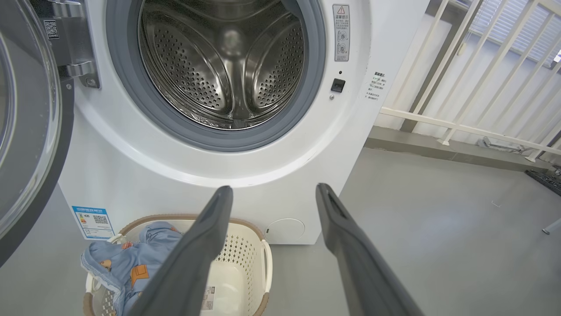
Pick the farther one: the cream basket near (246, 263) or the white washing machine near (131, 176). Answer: The cream basket
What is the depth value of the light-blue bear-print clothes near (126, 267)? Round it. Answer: ~0.34 metres
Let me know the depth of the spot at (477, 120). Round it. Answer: ~1.27 metres
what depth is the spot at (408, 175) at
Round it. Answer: ~1.10 metres
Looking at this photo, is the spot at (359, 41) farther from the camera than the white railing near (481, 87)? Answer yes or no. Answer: No
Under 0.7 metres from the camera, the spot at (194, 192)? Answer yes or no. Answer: Yes
